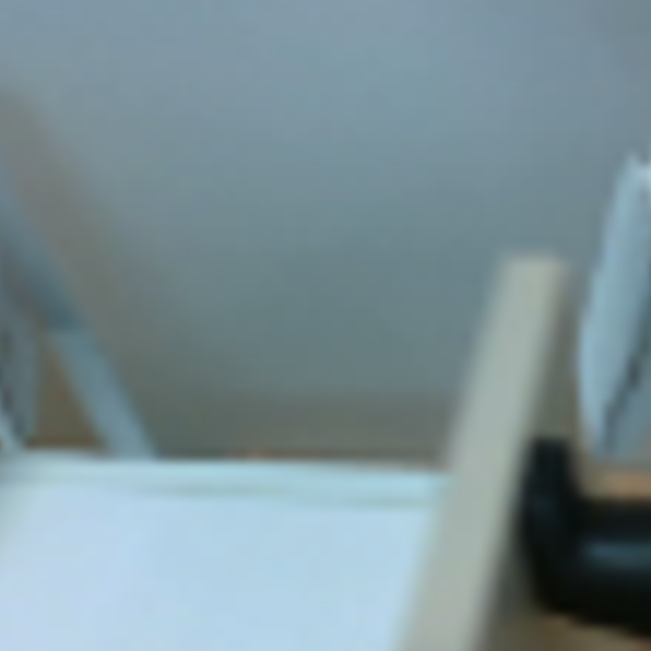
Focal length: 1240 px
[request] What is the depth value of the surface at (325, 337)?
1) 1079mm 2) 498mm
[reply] 2
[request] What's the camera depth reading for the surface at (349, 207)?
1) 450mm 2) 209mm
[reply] 1
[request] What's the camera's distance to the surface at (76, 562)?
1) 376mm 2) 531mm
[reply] 1
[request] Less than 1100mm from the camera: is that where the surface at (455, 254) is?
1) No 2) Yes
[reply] 2
